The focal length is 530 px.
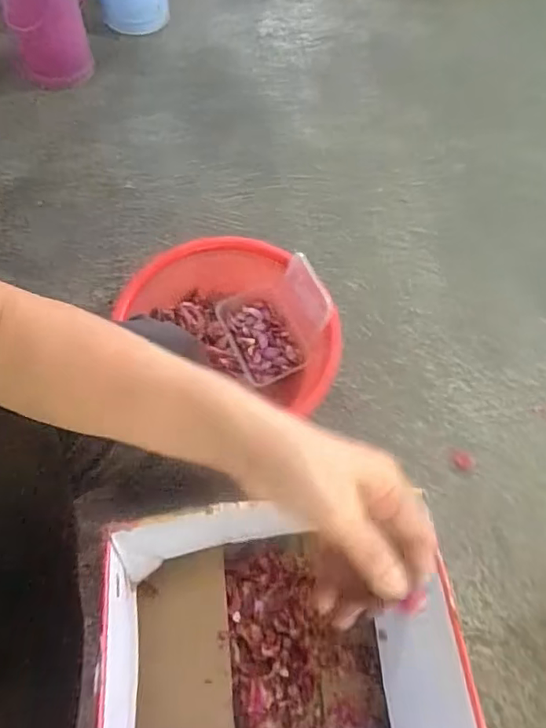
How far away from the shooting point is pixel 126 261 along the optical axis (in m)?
0.982

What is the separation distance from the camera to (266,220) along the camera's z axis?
102.1cm

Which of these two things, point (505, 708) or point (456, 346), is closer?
point (505, 708)

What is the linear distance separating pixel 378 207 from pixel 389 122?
26.9cm

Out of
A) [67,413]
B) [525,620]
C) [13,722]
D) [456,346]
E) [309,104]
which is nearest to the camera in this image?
[67,413]

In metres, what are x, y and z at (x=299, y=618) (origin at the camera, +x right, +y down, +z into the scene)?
(0.033, 0.325, 0.747)

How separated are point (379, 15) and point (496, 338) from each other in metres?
0.975

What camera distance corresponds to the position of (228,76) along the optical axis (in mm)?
1209

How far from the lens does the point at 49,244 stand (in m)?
0.990

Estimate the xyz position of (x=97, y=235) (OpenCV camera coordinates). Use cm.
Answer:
(-34.7, -26.0, 99.8)

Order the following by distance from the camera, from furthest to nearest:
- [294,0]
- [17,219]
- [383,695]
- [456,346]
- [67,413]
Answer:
[294,0]
[17,219]
[456,346]
[383,695]
[67,413]

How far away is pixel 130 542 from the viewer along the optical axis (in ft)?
2.154

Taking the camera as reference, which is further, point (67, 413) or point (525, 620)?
point (525, 620)

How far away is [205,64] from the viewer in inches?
47.98

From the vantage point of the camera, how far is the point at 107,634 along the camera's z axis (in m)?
0.598

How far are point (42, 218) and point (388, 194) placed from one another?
0.706 meters

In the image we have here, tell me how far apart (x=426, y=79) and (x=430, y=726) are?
1.209 m

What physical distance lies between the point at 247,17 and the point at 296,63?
0.187 meters

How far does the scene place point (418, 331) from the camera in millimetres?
940

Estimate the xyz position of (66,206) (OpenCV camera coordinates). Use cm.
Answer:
(-41.9, -32.4, 101.6)

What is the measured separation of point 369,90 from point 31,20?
769 millimetres

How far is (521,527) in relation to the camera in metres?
0.824

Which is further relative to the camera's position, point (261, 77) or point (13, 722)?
point (261, 77)
